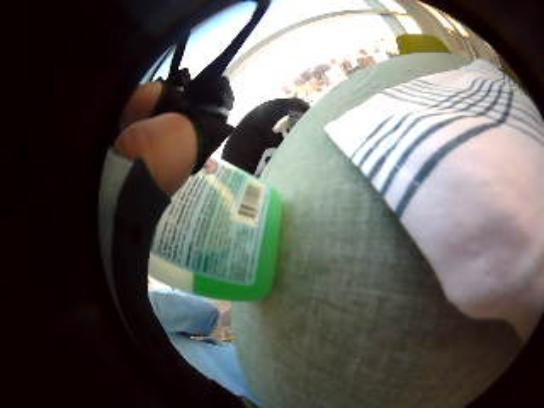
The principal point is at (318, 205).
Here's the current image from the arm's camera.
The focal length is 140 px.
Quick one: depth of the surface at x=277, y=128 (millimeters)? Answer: 308
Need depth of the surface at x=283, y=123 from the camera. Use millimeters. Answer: 305
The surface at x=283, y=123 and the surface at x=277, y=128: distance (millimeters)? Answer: 18
